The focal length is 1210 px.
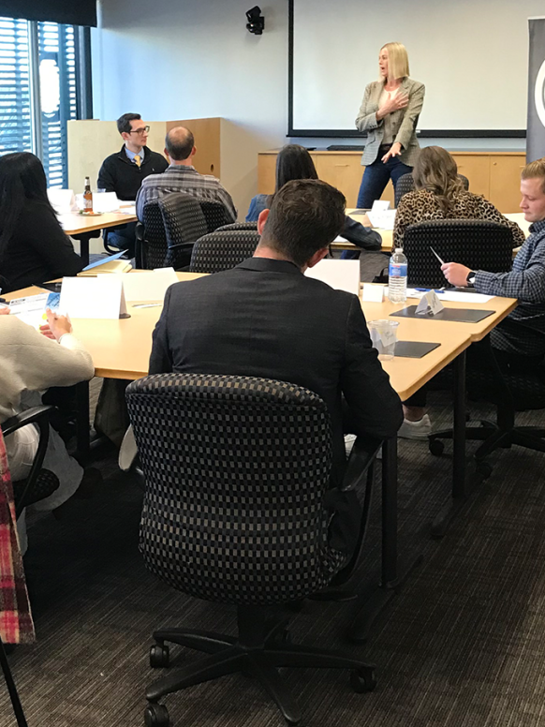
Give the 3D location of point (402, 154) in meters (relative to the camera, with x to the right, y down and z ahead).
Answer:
(0.88, -1.43, 8.23)

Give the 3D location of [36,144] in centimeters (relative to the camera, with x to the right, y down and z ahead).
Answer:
(-236, -219, 1188)

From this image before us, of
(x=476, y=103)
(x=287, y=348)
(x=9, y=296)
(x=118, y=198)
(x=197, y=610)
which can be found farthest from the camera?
(x=476, y=103)

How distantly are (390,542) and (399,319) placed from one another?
91 cm

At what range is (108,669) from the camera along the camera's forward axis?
134 inches

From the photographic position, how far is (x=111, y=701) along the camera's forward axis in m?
3.23

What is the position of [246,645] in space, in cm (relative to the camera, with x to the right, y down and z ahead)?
(-7, 73, 324)

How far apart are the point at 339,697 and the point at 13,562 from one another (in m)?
0.98

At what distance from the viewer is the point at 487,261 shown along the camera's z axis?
525 cm

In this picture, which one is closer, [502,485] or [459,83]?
[502,485]

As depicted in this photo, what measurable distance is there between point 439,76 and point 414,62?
292mm

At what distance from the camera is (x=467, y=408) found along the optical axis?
18.1 ft

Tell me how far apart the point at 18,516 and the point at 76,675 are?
49cm

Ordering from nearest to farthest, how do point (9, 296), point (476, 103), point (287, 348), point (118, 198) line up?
point (287, 348)
point (9, 296)
point (118, 198)
point (476, 103)

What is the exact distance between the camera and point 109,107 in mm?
12986

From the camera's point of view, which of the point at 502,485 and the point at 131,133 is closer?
the point at 502,485

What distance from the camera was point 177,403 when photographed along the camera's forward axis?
2.74 metres

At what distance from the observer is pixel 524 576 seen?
160 inches

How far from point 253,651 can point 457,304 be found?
6.17 ft

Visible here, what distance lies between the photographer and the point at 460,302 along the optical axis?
4.70 meters

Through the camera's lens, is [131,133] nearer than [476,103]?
Yes

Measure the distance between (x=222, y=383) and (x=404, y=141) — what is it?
5792 millimetres

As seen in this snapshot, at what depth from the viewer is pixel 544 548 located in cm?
430
